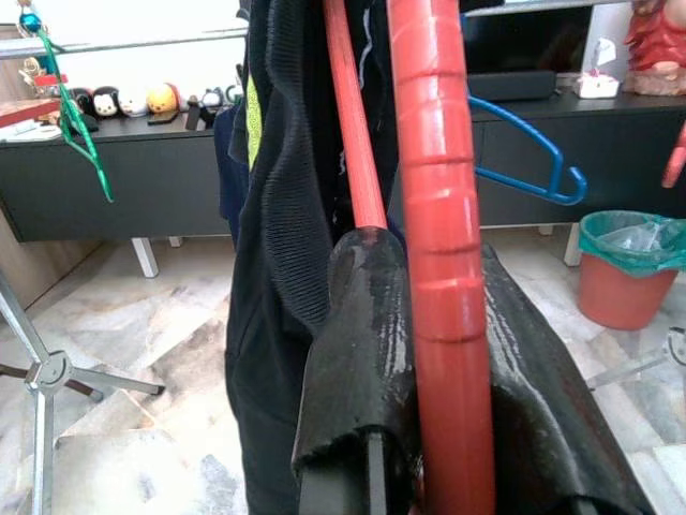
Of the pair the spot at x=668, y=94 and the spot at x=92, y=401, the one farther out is the spot at x=668, y=94.
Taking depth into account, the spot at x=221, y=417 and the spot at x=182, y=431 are 8.9 centimeters apart.
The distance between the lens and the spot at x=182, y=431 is 98.6 centimeters.
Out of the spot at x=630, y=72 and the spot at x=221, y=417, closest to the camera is the spot at x=221, y=417.
